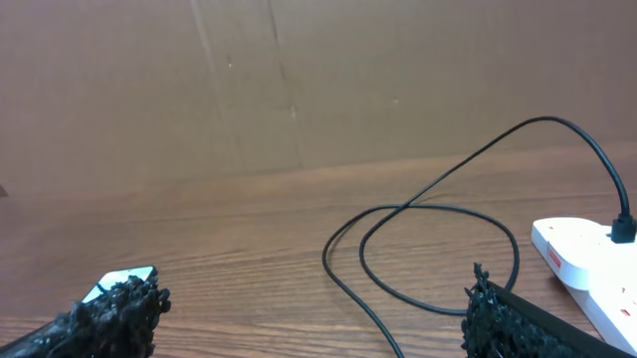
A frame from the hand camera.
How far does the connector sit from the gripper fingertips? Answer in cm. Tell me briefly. Looks like 28.6 cm.
